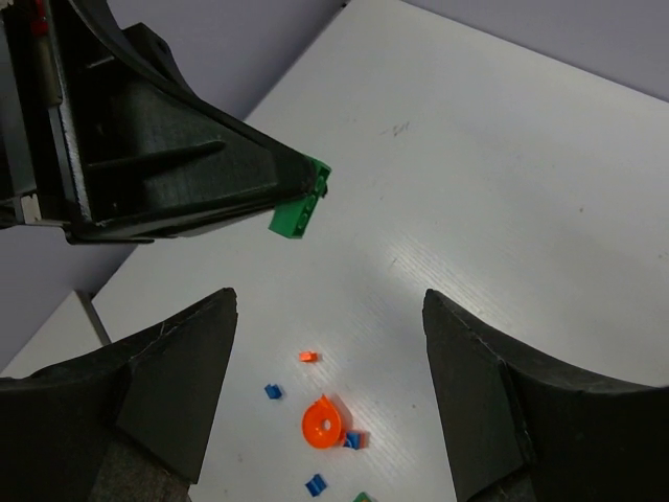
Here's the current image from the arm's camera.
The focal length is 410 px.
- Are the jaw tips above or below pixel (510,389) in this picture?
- Above
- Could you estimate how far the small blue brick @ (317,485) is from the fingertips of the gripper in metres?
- Roughly 0.372 metres
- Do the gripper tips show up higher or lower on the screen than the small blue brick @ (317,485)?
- Higher
